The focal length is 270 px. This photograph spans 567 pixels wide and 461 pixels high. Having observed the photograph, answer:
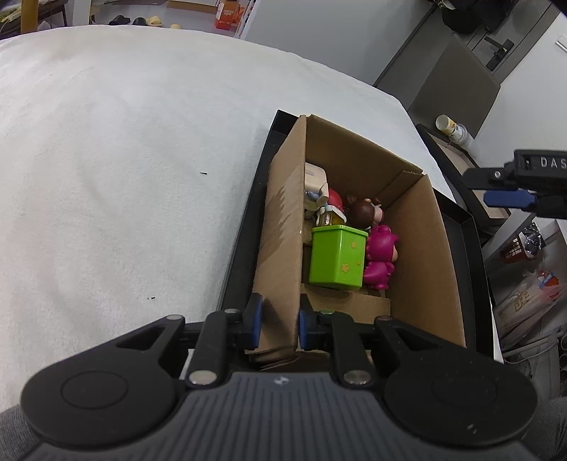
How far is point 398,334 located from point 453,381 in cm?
3.4

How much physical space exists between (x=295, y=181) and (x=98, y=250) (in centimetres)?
16.4

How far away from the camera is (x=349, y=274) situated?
20.5cm

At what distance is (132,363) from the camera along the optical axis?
0.058 m

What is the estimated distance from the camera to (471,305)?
33.7 cm

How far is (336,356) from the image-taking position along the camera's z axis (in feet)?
0.228

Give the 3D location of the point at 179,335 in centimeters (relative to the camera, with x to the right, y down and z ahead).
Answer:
(-3.7, 3.6, 8.7)

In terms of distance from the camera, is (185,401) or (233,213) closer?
(185,401)

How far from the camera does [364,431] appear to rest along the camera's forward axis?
4.1 cm

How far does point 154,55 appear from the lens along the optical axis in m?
0.352

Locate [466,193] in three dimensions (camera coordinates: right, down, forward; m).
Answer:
(0.459, -0.111, 0.529)

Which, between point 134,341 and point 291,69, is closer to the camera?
point 134,341

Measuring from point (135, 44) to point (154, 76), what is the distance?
0.166m

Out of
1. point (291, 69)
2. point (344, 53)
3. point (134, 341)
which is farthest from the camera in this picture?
point (344, 53)

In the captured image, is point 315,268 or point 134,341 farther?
point 315,268

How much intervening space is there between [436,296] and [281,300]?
0.142 m

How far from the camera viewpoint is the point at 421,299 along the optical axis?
210 mm

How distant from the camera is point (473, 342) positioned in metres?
0.304

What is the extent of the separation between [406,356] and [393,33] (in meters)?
1.794

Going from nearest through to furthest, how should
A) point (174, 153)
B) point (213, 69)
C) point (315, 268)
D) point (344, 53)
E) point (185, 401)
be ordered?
point (185, 401) < point (315, 268) < point (174, 153) < point (213, 69) < point (344, 53)

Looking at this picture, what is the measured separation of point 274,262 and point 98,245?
14.5 centimetres

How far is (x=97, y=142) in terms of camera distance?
0.733 feet

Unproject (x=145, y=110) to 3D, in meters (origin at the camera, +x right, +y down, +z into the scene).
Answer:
(-0.170, -0.160, 0.272)
